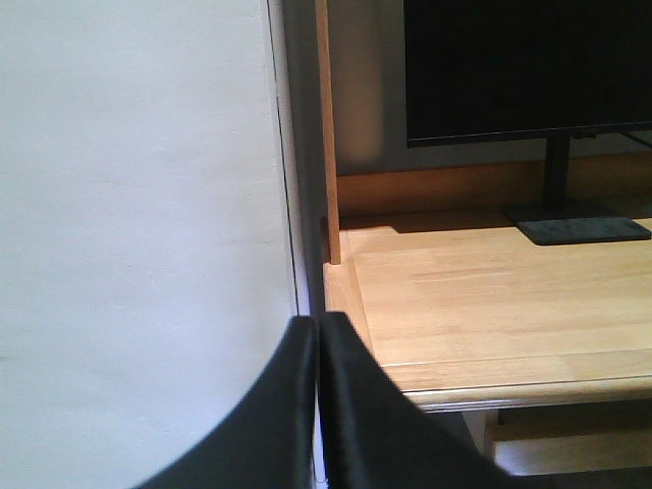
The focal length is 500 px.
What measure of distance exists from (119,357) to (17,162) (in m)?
0.33

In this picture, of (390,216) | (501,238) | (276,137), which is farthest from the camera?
(390,216)

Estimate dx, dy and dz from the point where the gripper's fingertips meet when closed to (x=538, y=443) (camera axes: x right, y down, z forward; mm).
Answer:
(217, 187, 377)

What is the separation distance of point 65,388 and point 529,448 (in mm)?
698

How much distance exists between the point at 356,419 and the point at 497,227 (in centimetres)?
82.7

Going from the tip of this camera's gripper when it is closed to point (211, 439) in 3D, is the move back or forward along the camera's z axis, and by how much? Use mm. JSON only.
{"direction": "back", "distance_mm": 51}

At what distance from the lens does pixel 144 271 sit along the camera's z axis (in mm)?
757

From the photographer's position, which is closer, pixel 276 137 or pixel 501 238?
pixel 276 137

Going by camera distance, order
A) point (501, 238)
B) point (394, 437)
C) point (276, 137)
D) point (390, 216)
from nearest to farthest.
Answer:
point (394, 437), point (276, 137), point (501, 238), point (390, 216)

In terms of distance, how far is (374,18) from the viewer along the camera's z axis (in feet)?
2.89

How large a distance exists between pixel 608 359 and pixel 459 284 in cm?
19.8

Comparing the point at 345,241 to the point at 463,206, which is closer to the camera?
the point at 345,241

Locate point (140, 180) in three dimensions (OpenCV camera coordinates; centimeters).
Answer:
(-24.8, -5.8, 71.2)

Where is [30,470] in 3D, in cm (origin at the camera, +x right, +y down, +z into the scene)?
(-49.6, 43.1, 87.7)

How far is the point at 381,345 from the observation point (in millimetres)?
540

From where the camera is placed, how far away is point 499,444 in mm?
498

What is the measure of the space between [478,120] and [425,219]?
21.5cm

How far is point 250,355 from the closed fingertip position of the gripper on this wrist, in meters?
0.71

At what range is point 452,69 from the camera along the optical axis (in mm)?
734

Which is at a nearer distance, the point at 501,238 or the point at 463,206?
the point at 501,238

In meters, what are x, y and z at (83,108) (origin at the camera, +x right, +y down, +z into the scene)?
(-0.313, -0.152, 0.680)

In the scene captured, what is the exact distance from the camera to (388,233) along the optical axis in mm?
861

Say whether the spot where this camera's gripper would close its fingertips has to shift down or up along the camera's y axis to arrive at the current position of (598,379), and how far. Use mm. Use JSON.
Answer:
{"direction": "down", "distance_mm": 116}

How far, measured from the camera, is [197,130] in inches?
27.12

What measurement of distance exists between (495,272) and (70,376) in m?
0.68

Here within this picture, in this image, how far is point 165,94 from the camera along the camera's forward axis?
2.211 feet

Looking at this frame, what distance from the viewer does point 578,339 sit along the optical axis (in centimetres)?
52.9
